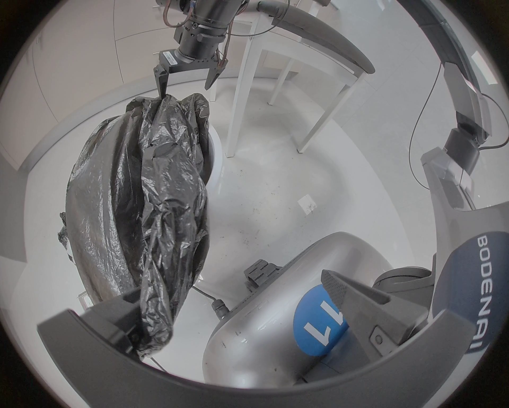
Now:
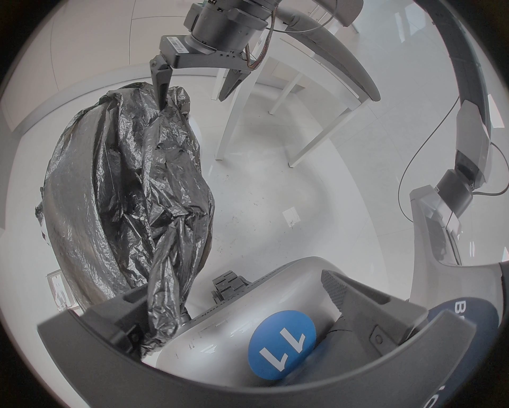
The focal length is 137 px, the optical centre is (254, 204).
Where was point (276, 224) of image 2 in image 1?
[296, 210]
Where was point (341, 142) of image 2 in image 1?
[346, 120]
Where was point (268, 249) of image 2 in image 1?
[291, 236]
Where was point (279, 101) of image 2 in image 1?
[276, 91]
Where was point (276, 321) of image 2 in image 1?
[314, 296]
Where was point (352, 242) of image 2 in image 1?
[372, 219]
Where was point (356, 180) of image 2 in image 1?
[367, 156]
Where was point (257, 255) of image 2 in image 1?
[282, 243]
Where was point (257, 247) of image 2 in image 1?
[281, 234]
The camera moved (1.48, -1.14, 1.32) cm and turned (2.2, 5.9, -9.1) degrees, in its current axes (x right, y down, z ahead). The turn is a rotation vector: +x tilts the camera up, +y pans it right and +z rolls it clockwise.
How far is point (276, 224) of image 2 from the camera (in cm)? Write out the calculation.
Match in image 1: (296, 210)
Lens distortion: small
Corrected for the turn = (296, 210) rotated by (-2.2, -5.9, 9.1) degrees = (279, 220)
Disparity in y = 220 - 224 = -4 px, too small to triangulate
Depth by eye: about 49.3 cm
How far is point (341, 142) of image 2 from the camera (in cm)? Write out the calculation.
Match in image 1: (346, 120)
Lens distortion: too large to triangulate
Depth by eye: about 91.3 cm
